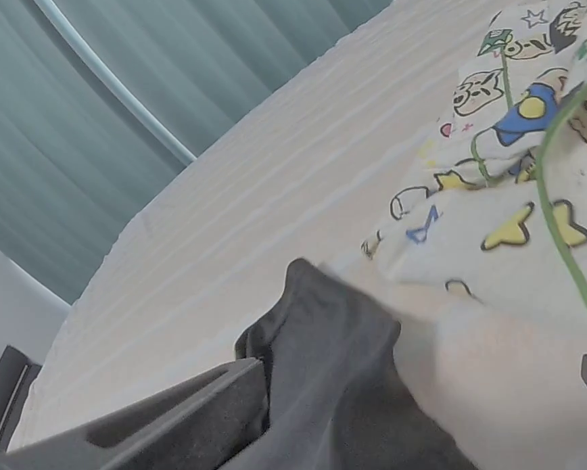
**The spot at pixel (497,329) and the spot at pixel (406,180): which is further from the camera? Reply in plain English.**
For the spot at pixel (497,329) versus the spot at pixel (406,180), the deeper object is the spot at pixel (406,180).

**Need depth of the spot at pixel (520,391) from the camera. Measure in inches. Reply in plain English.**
In this image, the depth of the spot at pixel (520,391) is roughly 3.8 inches.

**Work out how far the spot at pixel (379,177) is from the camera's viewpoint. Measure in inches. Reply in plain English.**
The camera sees the spot at pixel (379,177) at a depth of 9.7 inches.

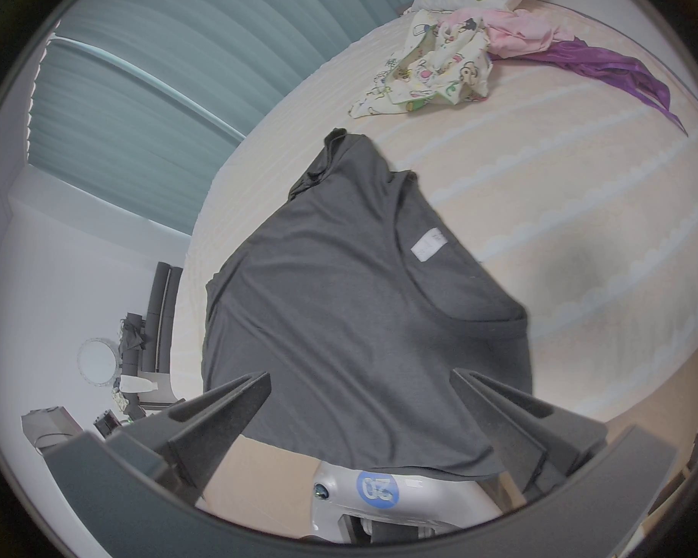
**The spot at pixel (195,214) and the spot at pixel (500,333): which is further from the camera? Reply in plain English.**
For the spot at pixel (195,214) versus the spot at pixel (500,333), the deeper object is the spot at pixel (195,214).

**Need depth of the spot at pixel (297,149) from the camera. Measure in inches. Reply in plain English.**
In this image, the depth of the spot at pixel (297,149) is roughly 16.9 inches.

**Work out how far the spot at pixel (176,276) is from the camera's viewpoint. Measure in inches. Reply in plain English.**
The camera sees the spot at pixel (176,276) at a depth of 71.4 inches.

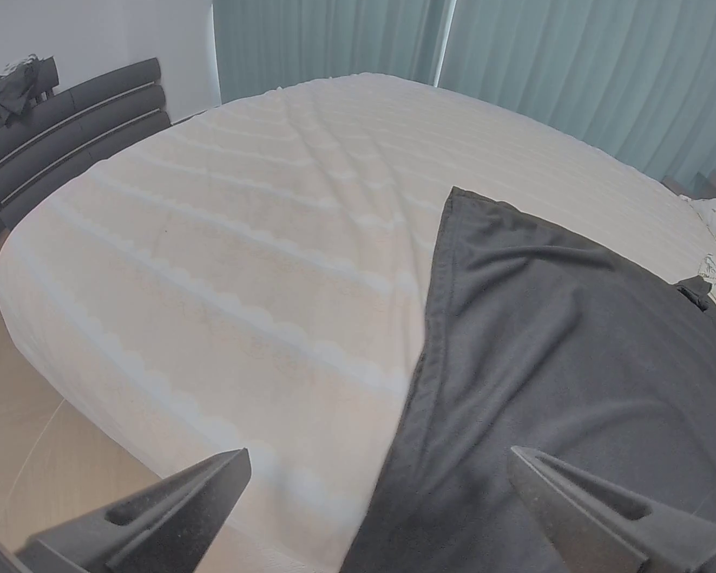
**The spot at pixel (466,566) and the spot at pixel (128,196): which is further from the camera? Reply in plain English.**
For the spot at pixel (466,566) versus the spot at pixel (128,196), the deeper object is the spot at pixel (128,196).

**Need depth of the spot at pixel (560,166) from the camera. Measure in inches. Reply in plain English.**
In this image, the depth of the spot at pixel (560,166) is roughly 21.8 inches.

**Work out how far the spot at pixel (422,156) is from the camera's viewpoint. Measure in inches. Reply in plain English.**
The camera sees the spot at pixel (422,156) at a depth of 16.9 inches.

